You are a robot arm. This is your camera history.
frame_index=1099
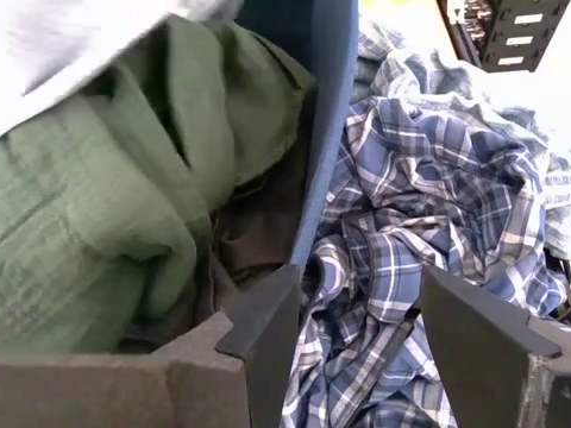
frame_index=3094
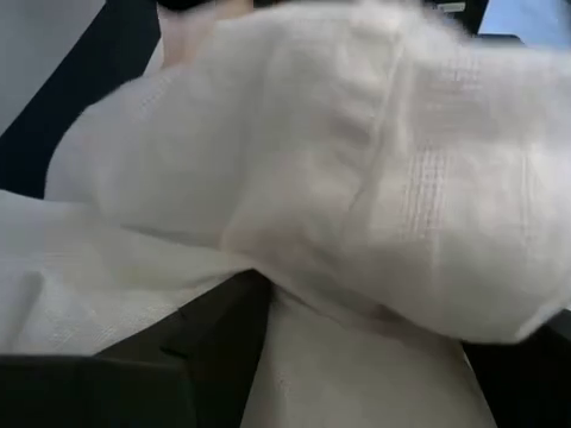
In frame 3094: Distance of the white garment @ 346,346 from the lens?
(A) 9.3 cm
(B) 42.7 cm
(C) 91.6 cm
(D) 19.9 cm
A
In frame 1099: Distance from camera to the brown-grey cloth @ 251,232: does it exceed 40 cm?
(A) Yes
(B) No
B
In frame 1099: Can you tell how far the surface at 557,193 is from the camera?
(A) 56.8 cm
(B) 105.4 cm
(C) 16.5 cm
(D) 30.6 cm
D
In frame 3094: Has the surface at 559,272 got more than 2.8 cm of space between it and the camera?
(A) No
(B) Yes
B
